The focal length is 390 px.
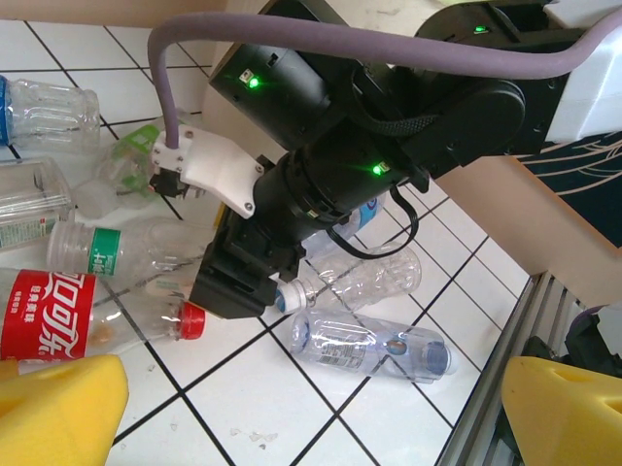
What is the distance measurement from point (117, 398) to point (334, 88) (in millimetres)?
165

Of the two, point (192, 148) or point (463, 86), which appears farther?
point (192, 148)

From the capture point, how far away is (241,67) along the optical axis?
7.29 inches

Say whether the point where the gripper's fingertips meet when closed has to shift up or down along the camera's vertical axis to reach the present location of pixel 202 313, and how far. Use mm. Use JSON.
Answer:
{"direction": "down", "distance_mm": 29}

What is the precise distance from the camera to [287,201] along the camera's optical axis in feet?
0.819

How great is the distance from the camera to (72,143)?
15.15 inches

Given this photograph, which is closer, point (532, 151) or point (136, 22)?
point (532, 151)

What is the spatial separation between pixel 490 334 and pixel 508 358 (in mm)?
37

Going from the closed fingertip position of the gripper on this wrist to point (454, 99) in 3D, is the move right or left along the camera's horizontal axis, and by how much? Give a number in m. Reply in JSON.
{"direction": "right", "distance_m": 0.064}

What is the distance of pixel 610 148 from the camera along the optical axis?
1.986 feet

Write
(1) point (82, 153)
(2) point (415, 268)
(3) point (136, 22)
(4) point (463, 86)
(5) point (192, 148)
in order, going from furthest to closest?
(3) point (136, 22) > (2) point (415, 268) > (1) point (82, 153) > (5) point (192, 148) > (4) point (463, 86)

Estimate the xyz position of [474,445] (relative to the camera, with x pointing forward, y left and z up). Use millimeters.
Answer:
(398, -173, -220)

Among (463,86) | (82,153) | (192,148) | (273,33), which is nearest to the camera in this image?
(273,33)

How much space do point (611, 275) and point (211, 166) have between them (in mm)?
732

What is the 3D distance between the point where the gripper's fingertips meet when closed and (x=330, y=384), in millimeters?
295

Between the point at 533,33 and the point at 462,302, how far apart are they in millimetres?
430

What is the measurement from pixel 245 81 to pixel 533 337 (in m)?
0.562

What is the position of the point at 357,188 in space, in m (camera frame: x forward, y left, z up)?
(0.229, -0.029, 0.028)

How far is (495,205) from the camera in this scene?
29.25 inches

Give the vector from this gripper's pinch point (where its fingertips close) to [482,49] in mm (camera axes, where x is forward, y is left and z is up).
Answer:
(33, -56, 96)

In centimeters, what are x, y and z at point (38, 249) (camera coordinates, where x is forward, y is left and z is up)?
(31.9, 22.7, -1.2)

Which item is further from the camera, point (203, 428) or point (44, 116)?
point (44, 116)

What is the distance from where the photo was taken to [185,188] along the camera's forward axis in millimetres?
255

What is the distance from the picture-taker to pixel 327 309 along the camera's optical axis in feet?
1.376

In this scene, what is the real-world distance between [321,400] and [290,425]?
40mm

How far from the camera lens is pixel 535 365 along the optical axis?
83 mm

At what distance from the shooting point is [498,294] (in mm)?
595
